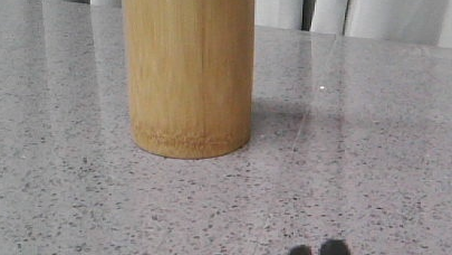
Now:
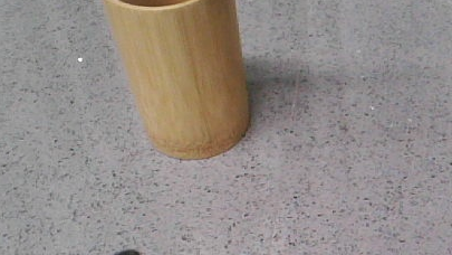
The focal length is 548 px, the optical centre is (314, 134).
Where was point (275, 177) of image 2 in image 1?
[272, 180]
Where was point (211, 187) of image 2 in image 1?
[196, 181]
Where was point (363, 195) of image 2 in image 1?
[375, 204]
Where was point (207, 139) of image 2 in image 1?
[200, 130]
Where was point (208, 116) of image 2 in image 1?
[207, 98]
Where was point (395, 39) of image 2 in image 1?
[409, 102]
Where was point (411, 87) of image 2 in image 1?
[427, 134]
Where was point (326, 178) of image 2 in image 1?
[332, 187]
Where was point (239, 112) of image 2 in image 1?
[241, 110]
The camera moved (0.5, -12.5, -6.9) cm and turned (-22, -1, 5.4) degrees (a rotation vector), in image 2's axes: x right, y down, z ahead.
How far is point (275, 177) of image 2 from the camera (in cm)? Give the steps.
In image 1: (272, 180)
Lens distortion: small
Without the rotation = (272, 180) rotated by (22, 1, -5.4) degrees = (275, -32)
Shift in y = -32 − 177 = -209 px
Pixels from centre = -32 − 134 = -166 px
Depth = (focal length × move down − pixels from centre × move ahead) ÷ shift = (548 × (-12.5) − (-166) × (-6.9)) ÷ (-209) = (-6850 − 1145.4) ÷ (-209) = -7995.4 ÷ (-209) = 38.3 cm
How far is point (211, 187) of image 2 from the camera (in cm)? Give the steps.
In image 1: (196, 181)
Lens distortion: small
Without the rotation = (196, 181) rotated by (22, 1, -5.4) degrees = (197, -23)
Shift in y = -23 − 187 = -210 px
Pixels from centre = -23 − 134 = -157 px
Depth = (focal length × move down − pixels from centre × move ahead) ÷ shift = (548 × (-12.5) − (-157) × (-6.9)) ÷ (-210) = (-6850 − 1083.3) ÷ (-210) = -7933.3 ÷ (-210) = 37.8 cm
